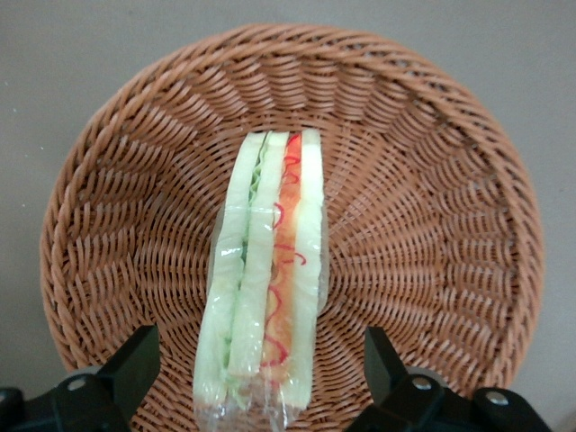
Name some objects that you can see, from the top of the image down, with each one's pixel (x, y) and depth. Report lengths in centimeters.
brown wicker basket: [436, 239], 24.1 cm
wrapped sandwich: [267, 281], 15.3 cm

